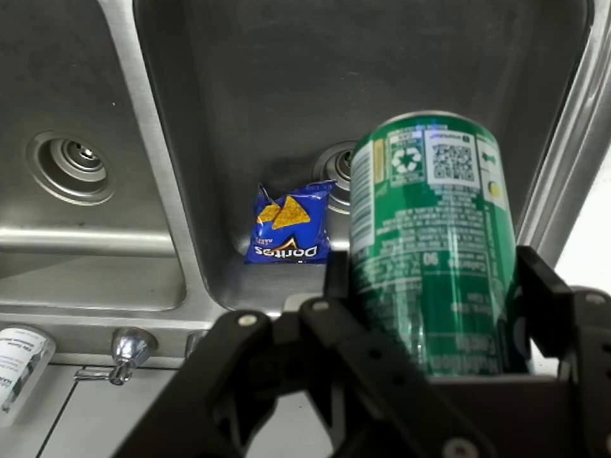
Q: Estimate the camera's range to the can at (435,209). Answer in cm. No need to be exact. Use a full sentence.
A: The z-distance from the camera to the can at (435,209) is 14 centimeters.
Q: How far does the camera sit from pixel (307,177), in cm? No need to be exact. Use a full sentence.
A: Looking through the camera, pixel (307,177) is about 59 centimeters away.
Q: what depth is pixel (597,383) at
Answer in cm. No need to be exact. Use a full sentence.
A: Looking through the camera, pixel (597,383) is about 8 centimeters away.
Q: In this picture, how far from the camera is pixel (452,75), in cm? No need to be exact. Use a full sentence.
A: From the viewpoint of this photo, pixel (452,75) is 48 centimeters away.
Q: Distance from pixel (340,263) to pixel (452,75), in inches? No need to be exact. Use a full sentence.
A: A straight line from pixel (452,75) to pixel (340,263) would be 16 inches long.
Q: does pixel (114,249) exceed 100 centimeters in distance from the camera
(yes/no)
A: No.
